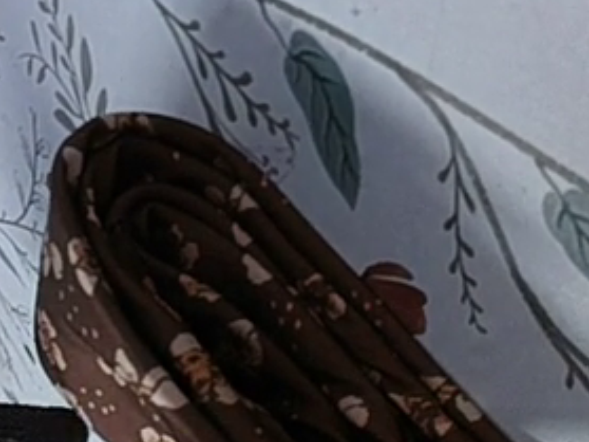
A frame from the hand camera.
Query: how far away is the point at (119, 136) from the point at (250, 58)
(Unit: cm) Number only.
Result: 2
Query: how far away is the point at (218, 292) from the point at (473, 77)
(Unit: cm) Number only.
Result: 4
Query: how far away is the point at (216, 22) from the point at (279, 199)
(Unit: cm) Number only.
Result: 3
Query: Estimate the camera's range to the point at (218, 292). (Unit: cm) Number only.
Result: 9
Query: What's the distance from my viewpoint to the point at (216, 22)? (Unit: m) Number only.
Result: 0.10
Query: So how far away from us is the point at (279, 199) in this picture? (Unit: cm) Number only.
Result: 10
